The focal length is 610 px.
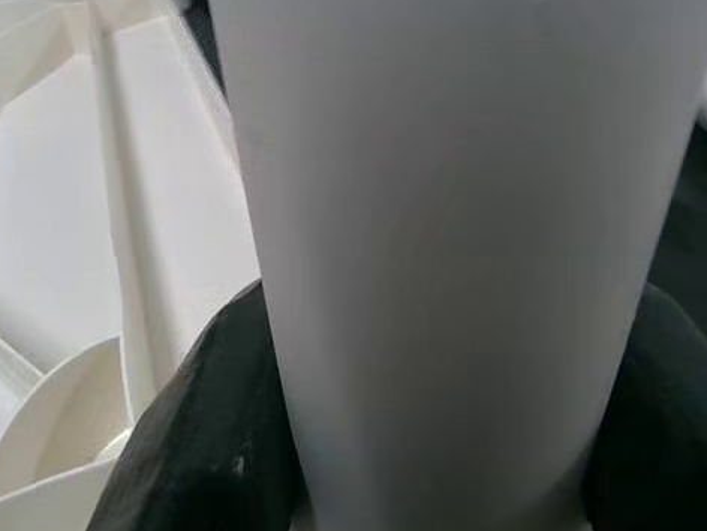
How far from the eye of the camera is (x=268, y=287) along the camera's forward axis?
61 millimetres

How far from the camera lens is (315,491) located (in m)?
0.067

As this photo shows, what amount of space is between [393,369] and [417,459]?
0.011 meters

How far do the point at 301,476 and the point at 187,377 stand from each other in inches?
0.65

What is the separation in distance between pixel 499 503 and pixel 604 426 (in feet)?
0.043

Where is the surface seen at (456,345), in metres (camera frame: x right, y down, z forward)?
(0.009, 0.007, 0.052)

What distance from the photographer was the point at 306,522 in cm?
7.1

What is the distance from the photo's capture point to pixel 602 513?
6.4 cm

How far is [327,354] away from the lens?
0.057 meters

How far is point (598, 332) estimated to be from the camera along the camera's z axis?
0.176 ft

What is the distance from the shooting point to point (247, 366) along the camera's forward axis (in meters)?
0.062

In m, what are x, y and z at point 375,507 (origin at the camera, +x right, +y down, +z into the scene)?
(0.002, 0.025, 0.065)

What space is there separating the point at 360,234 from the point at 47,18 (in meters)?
0.362

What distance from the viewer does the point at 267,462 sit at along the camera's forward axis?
0.196 ft

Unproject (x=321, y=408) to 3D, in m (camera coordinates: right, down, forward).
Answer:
(-0.003, 0.014, 0.061)

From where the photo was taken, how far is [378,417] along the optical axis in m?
0.058
